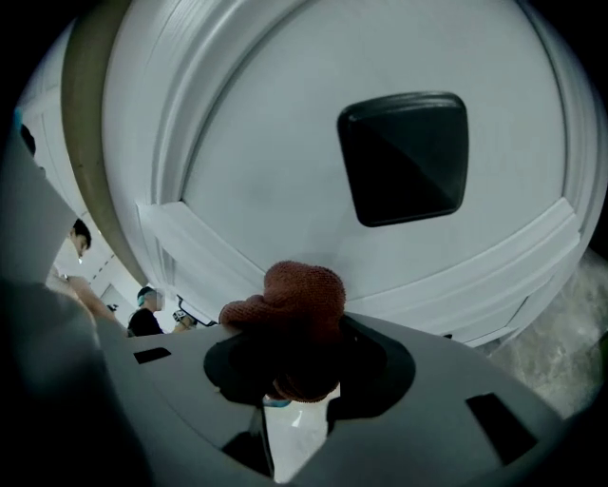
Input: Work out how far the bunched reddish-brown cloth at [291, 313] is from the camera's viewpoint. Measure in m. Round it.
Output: around 0.08 m
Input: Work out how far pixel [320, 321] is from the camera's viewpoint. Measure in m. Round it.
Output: around 0.08 m
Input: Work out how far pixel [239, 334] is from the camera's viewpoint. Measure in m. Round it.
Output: around 0.07 m
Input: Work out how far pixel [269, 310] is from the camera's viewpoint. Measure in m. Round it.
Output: around 0.08 m
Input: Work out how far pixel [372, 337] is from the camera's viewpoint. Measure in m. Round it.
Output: around 0.06 m
